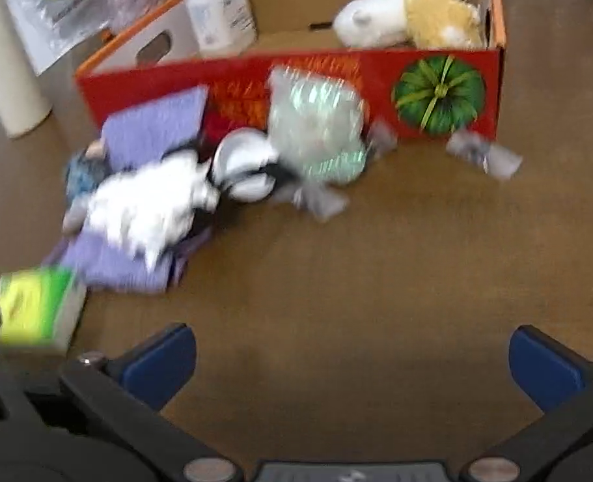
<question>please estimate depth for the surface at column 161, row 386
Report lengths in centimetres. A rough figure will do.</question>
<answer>11cm</answer>
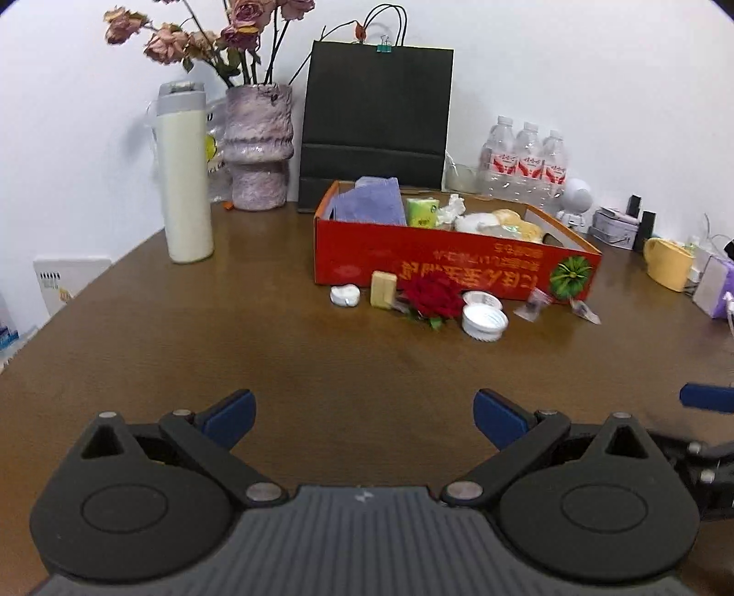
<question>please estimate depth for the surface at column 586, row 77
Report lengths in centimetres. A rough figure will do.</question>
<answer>52cm</answer>
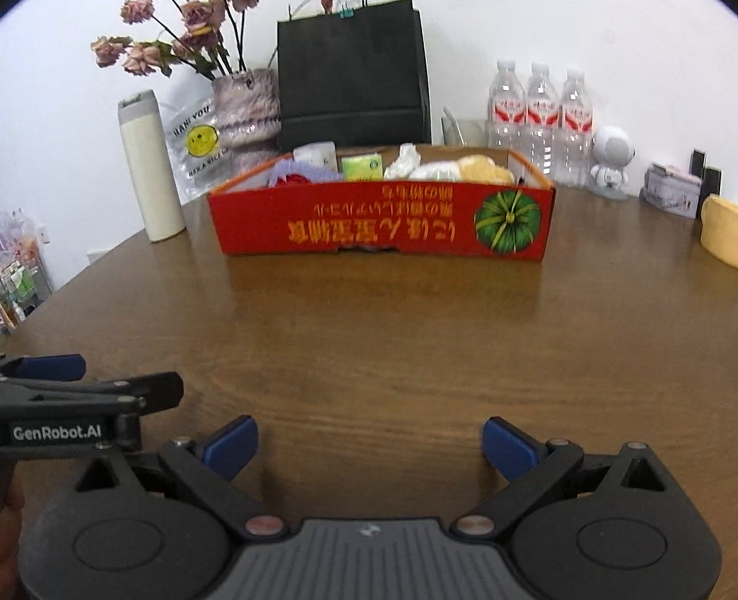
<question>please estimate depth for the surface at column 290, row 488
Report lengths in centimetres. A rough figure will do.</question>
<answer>14cm</answer>
